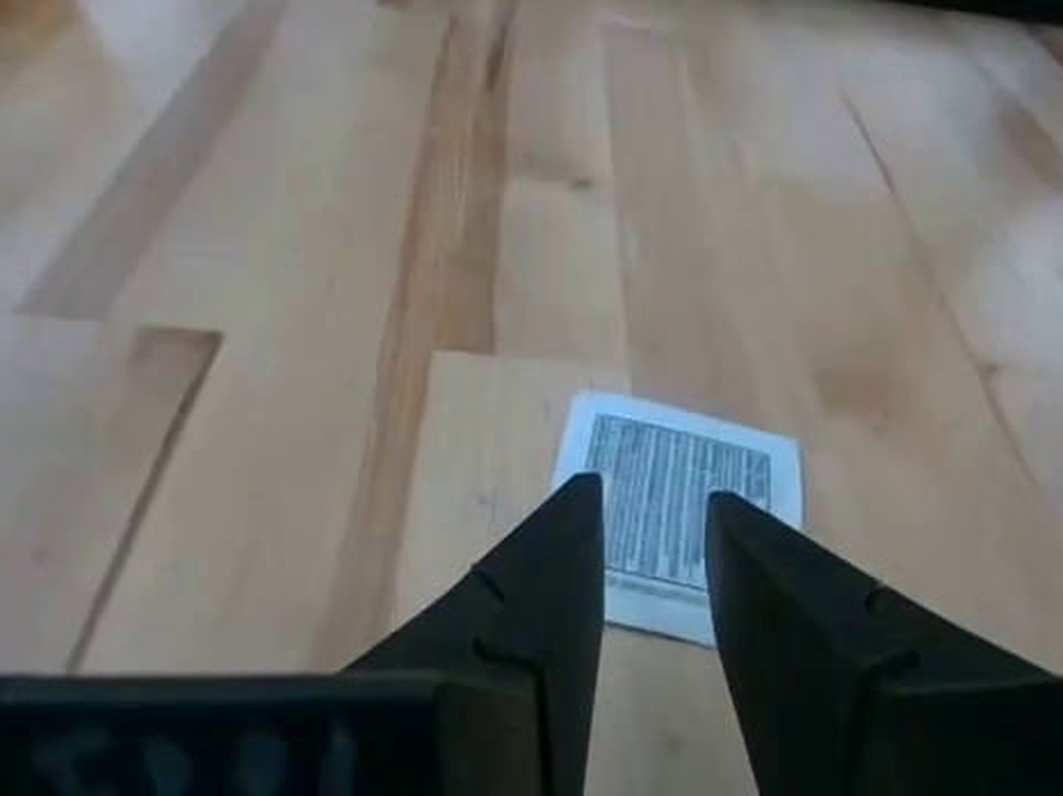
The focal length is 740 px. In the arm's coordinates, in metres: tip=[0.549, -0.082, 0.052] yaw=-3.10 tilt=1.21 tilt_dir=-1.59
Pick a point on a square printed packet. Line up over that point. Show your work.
Square printed packet: pixel (680, 507)
Where the gripper would land: (619, 615)
Error right in the picture ≈ 0.012 m
Error up in the picture ≈ 0.024 m
Picture right, in the arm's axes = (cos(yaw), sin(yaw)) = (cos(-3.10), sin(-3.10)) = (-0.999, -0.042)
Picture up, in the arm's axes = (-sin(yaw), cos(yaw)) = (0.042, -0.999)
Move = error right × picture right + error up × picture up = 0.012 × (-0.999, -0.042) + 0.024 × (0.042, -0.999) = (-0.011, -0.024) m
Goal = tip + move = (0.549, -0.082) + (-0.011, -0.024) = (0.538, -0.106) m
Distance to move = √((-0.011)² + (-0.024)²) = 0.026 m
Lined up to begin with (within 0.02 m)? 0.026 ≥ 0.02, so no
